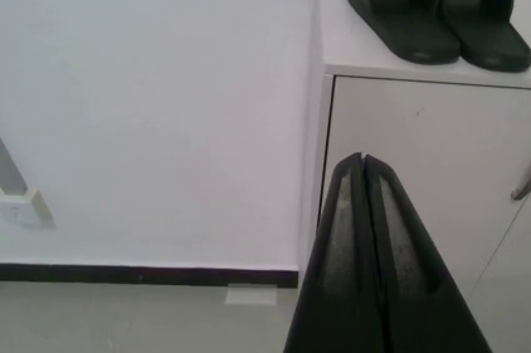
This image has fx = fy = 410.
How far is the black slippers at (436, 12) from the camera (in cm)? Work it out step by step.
Real size ≈ 14.8 cm
Edge pixels: (350, 4), (510, 20)
Size in the image = √((510 − 350)² + (20 − 4)²) = 161 px
Distance = focal length × real size ÷ size in the image = 410 × 14.8 ÷ 161 = 37.7 cm
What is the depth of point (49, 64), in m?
0.547
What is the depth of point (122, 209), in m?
0.718
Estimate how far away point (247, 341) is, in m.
0.804
